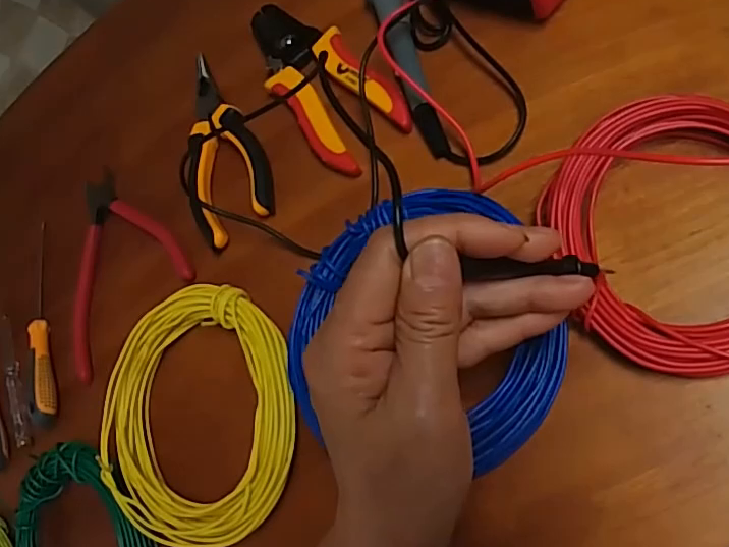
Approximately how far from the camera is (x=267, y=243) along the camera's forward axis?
364 millimetres

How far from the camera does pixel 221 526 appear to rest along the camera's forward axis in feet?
0.996

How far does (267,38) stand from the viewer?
0.408m

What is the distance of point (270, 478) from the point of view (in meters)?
0.303

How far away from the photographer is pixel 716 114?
0.253 metres

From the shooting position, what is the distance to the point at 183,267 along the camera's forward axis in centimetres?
37.9

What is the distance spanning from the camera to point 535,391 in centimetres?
26.3

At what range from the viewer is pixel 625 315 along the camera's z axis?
0.825ft

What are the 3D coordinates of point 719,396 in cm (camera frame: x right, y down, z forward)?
(15.3, 5.2, 23.7)

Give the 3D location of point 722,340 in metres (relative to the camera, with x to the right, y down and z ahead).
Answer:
(0.148, 0.025, 0.229)

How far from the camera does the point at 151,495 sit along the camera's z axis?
335 mm
